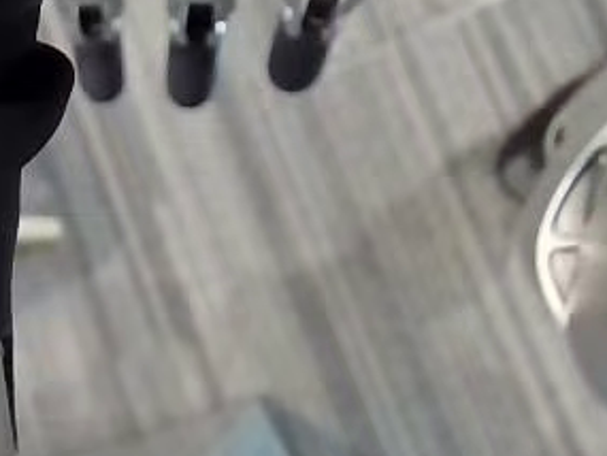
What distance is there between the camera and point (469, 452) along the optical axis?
620mm

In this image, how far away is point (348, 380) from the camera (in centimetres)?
63.5

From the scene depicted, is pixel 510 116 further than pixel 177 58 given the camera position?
Yes

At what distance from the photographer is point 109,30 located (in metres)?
0.141

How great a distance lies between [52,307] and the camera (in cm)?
68.7

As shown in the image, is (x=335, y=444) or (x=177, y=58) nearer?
(x=177, y=58)

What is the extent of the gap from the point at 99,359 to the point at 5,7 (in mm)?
682

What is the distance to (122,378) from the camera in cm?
67.9

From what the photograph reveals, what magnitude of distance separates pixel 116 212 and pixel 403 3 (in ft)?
1.149

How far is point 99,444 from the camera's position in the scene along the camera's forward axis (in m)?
0.672

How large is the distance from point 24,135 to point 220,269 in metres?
0.596

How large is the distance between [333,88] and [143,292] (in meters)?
0.285

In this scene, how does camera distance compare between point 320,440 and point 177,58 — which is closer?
point 177,58

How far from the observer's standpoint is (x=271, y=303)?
643 millimetres

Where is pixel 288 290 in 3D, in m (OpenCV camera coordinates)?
(-0.017, 0.060, 0.639)

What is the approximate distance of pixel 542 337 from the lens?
0.601 metres

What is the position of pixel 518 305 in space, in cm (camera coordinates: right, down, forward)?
(17.6, 6.4, 60.2)

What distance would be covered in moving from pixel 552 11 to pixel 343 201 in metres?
0.235

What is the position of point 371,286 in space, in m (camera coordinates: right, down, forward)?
(0.059, 0.053, 0.624)

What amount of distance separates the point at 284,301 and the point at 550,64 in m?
0.311

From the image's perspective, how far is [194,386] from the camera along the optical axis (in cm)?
66.4
